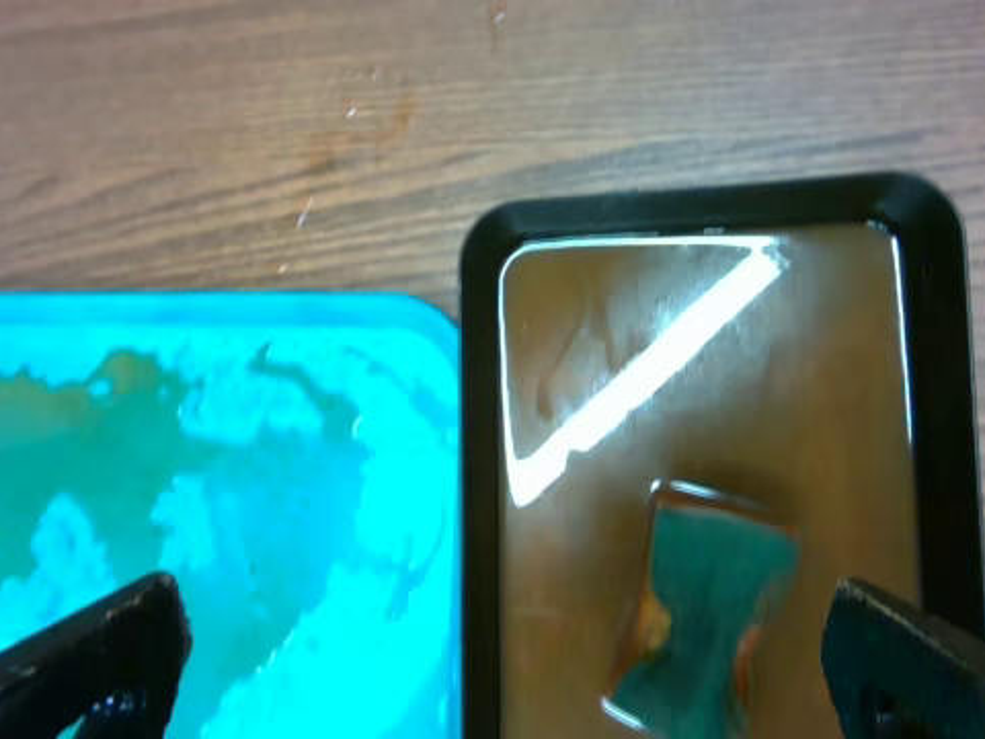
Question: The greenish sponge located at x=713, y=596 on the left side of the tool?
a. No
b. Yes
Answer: a

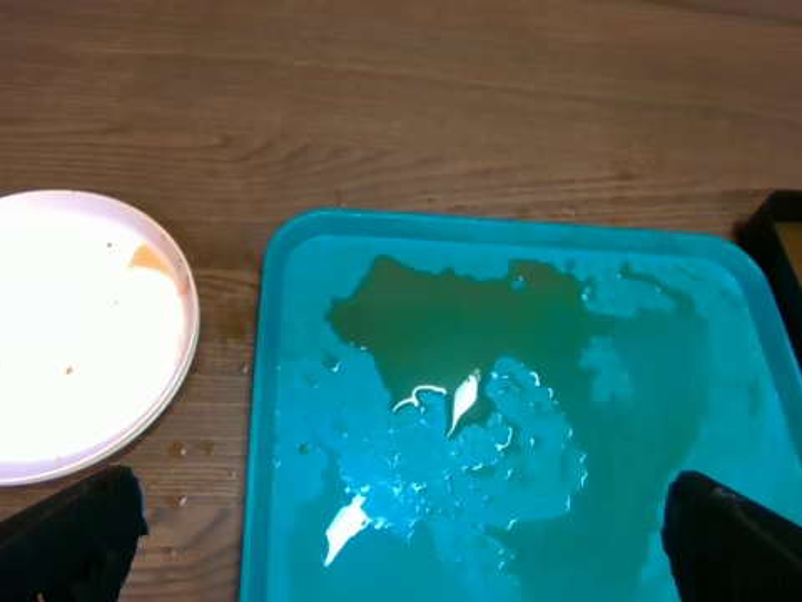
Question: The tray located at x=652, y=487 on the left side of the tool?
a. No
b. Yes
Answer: a

